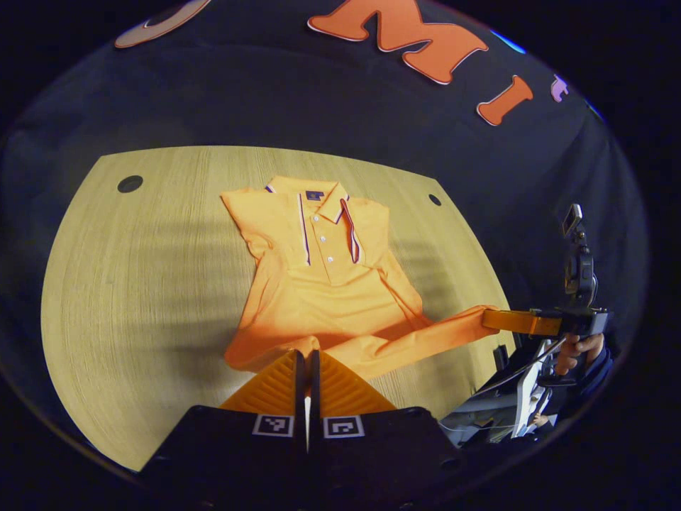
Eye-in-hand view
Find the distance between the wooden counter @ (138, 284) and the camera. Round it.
about 23 cm
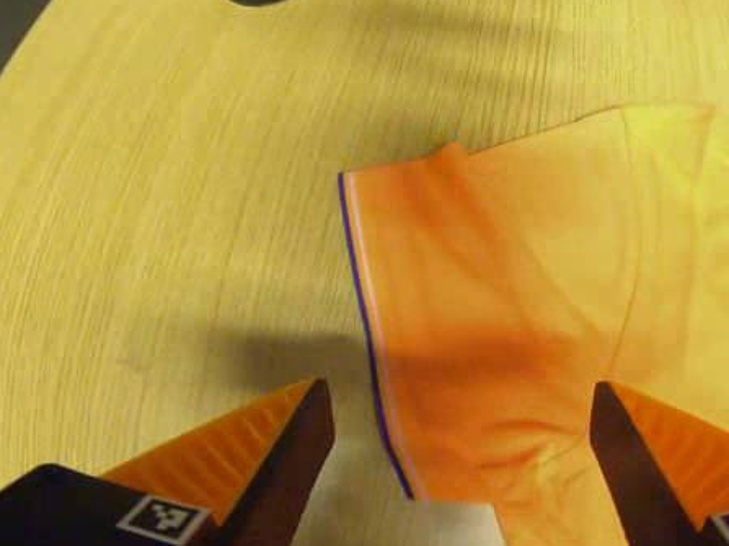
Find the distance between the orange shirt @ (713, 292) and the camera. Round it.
about 20 cm
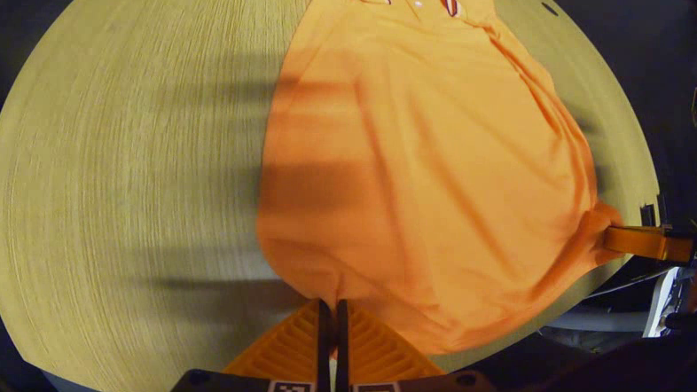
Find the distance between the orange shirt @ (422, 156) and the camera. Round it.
about 21 cm
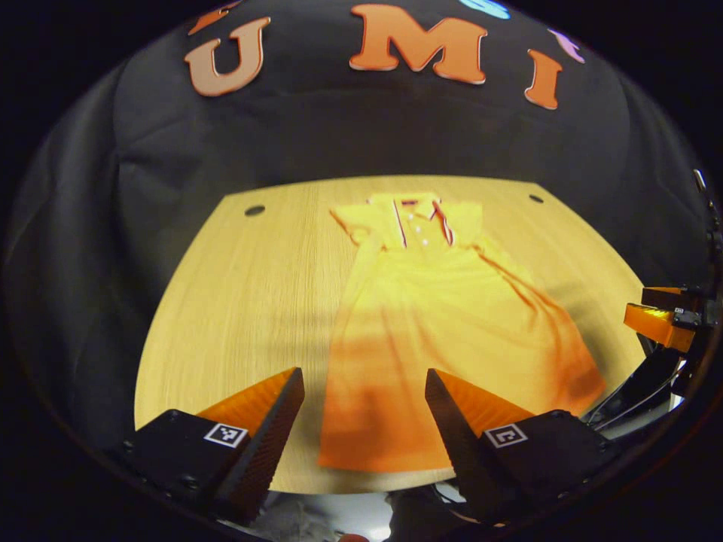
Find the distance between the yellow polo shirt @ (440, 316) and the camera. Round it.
about 26 cm
